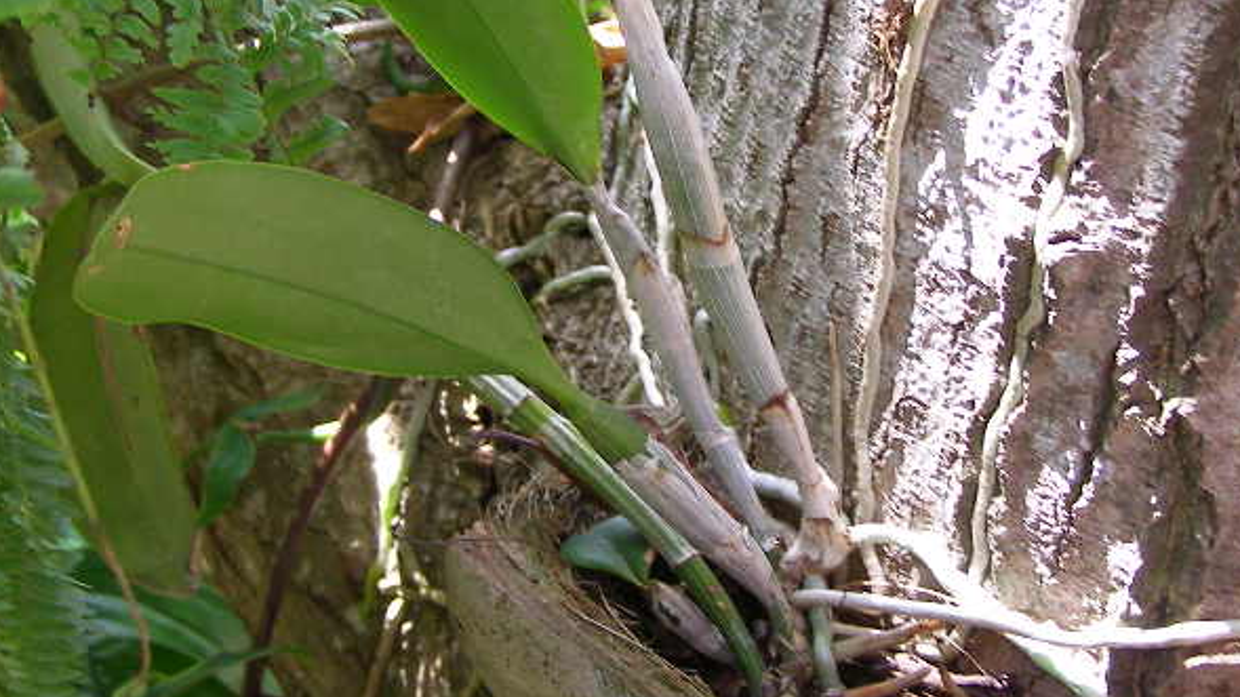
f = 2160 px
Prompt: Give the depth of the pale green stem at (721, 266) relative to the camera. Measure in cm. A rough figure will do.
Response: The depth is 55 centimeters.

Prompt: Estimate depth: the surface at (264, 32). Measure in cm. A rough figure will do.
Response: 58 centimeters or so.

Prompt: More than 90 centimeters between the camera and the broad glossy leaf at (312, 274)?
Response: No

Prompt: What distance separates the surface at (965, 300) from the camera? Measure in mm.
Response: 576 millimeters, roughly.

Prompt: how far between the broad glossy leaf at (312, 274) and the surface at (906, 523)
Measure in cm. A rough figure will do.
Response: Approximately 19 centimeters.

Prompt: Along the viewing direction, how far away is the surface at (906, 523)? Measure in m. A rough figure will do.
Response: It's about 0.60 meters away.

